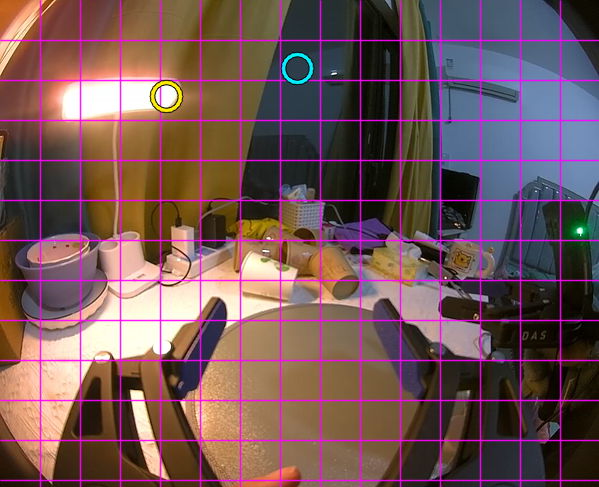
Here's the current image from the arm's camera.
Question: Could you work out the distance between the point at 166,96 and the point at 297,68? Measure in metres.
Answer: Straight line: 0.858 metres.

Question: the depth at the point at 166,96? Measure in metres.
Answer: Roughly 0.209 metres.

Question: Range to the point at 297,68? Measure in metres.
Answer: The depth is 0.808 metres.

